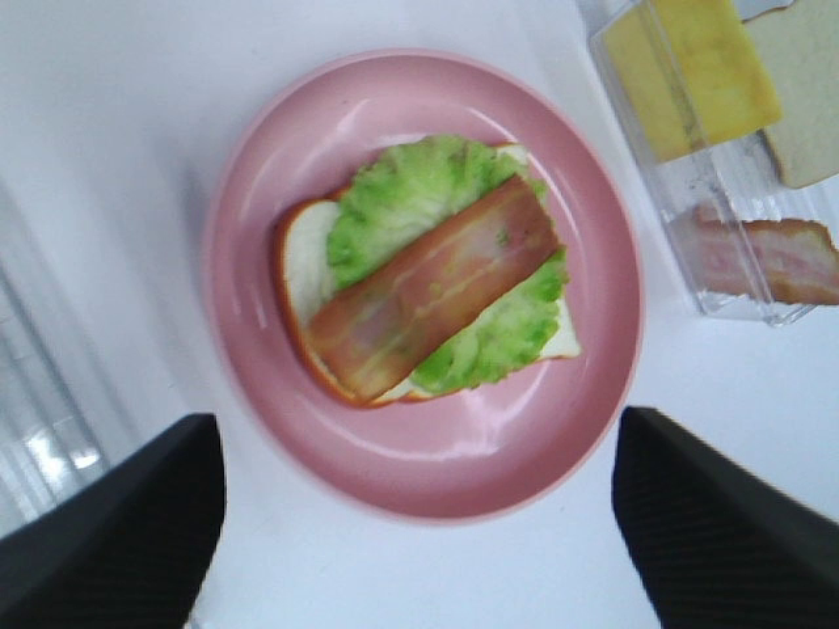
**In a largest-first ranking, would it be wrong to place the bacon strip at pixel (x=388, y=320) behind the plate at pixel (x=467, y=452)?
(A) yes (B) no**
B

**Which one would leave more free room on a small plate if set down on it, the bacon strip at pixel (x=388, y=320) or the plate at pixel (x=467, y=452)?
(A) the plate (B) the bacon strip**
B

